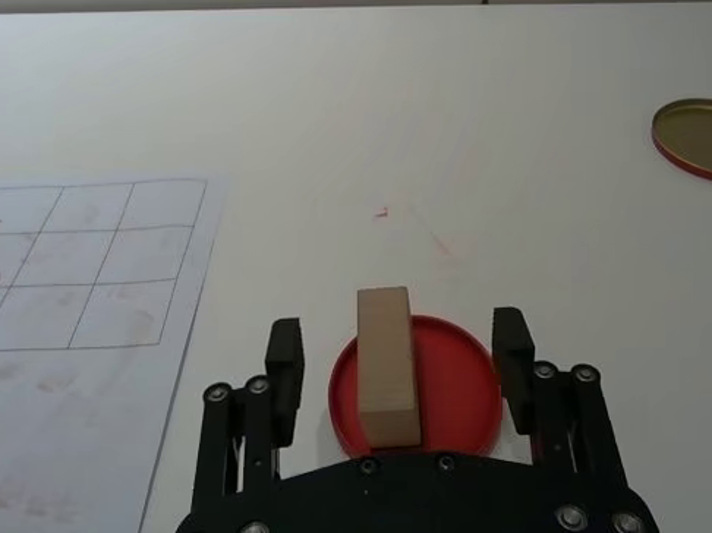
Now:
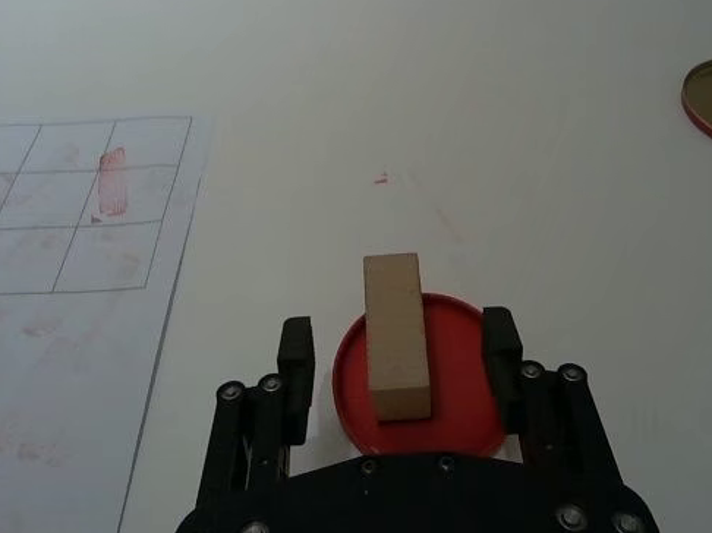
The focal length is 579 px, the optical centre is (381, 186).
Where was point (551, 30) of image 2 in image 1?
[530, 79]
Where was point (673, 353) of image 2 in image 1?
[658, 361]
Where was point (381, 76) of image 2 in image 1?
[377, 123]
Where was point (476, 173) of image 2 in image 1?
[468, 206]
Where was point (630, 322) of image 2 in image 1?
[618, 335]
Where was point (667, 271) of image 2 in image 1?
[648, 288]
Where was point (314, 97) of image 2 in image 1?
[315, 142]
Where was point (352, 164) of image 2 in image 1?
[352, 201]
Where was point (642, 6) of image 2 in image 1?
[611, 57]
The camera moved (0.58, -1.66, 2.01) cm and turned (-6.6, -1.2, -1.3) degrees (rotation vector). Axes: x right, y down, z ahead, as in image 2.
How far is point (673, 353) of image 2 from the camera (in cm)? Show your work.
Match in image 1: (658, 361)
Lens distortion: small
Without the rotation = (658, 361) rotated by (6.6, 1.2, 1.3) degrees = (662, 298)
Parallax in y = 298 - 353 = -55 px
Pixels from centre = 298 - 186 = 112 px
Depth = (focal length × move down - pixels from centre × move ahead) / parallax = (579 × (-1.66) - 112 × 2.01) / (-55) = (-961.14 - 225.12) / (-55) = -1186.26 / (-55) = 21.6 cm
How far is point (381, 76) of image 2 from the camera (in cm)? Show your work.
Match in image 1: (377, 123)
Lens distortion: small
Without the rotation = (377, 123) rotated by (6.6, 1.2, 1.3) degrees = (391, 54)
Parallax in y = 54 - 76 = -22 px
Pixels from centre = 54 - 186 = -132 px
Depth = (focal length × move down - pixels from centre × move ahead) / parallax = (579 × (-1.66) - (-132) × 2.01) / (-22) = (-961.14 - (-265.32)) / (-22) = -695.82 / (-22) = 31.6 cm
